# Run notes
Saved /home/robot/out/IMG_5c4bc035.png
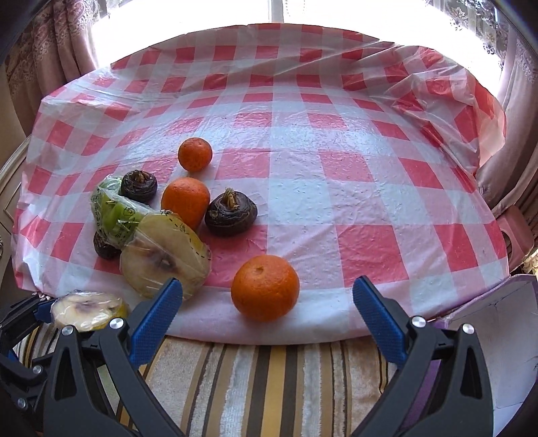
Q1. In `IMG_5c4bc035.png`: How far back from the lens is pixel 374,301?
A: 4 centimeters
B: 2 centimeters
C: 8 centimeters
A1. C

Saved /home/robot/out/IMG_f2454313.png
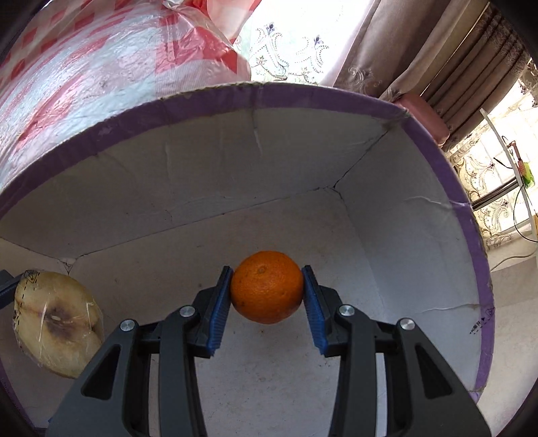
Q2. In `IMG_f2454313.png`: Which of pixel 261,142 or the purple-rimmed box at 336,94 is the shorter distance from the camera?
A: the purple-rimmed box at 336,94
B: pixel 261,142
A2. A

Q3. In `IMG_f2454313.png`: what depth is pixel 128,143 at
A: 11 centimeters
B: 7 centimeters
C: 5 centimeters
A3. B

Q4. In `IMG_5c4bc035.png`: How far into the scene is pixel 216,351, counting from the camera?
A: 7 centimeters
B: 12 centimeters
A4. B

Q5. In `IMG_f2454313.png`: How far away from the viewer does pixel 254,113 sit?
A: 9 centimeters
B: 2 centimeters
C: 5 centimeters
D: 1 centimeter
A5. A

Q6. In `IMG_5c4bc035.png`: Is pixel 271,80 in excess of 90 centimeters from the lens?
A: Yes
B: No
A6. B

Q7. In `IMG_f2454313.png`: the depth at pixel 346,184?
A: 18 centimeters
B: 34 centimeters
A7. A

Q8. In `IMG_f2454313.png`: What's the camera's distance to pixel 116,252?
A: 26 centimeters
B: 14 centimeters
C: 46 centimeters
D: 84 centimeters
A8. B

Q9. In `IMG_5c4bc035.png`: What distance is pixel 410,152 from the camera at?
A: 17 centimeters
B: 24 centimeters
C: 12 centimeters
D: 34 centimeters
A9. B

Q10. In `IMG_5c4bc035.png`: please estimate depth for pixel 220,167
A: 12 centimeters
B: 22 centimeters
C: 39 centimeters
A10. B

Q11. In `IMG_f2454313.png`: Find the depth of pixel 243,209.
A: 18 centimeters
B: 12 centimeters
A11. A

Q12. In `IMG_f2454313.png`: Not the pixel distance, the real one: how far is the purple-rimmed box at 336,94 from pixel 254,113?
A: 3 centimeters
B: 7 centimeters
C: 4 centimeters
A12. C

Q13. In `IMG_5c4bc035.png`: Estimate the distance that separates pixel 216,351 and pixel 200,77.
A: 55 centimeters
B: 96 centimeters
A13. A

